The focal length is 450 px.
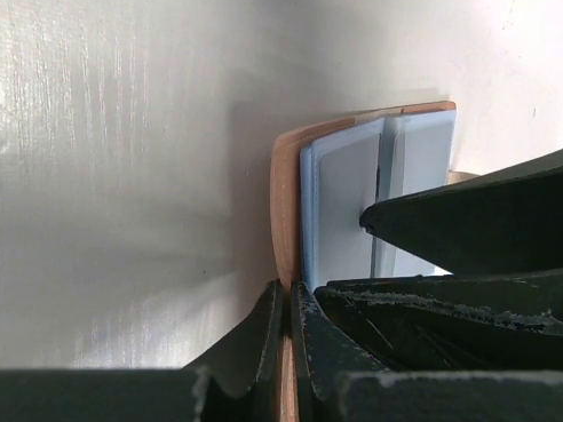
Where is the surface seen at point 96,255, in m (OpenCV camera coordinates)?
(-0.046, 0.011, 0.113)

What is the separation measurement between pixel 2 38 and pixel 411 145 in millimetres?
160

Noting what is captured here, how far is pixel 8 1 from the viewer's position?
0.289 ft

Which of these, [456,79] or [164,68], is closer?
[164,68]

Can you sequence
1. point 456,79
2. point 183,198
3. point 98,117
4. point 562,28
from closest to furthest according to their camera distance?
point 98,117
point 183,198
point 456,79
point 562,28

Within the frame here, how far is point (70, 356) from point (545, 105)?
403 millimetres

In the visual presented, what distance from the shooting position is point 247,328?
0.327ft

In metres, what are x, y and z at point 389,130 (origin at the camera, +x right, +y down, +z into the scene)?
(0.045, -0.033, 0.187)

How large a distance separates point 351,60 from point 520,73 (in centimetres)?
20.1

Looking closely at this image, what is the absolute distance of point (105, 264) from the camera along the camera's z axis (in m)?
0.115

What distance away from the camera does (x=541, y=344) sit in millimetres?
95

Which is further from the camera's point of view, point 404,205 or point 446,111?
point 446,111

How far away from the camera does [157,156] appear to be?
0.119m

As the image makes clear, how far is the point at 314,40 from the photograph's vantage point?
0.152 metres

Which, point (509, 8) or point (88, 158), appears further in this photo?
point (509, 8)

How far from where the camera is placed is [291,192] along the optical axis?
0.134 meters

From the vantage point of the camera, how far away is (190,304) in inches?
5.47

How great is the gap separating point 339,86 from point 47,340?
12.5 centimetres

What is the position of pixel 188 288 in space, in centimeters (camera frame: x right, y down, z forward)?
(-2.8, 2.4, 13.7)

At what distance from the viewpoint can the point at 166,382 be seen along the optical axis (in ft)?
0.108

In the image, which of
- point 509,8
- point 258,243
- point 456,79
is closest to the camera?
point 258,243

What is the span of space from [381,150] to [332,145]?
4.2 cm

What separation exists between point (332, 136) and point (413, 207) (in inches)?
1.64
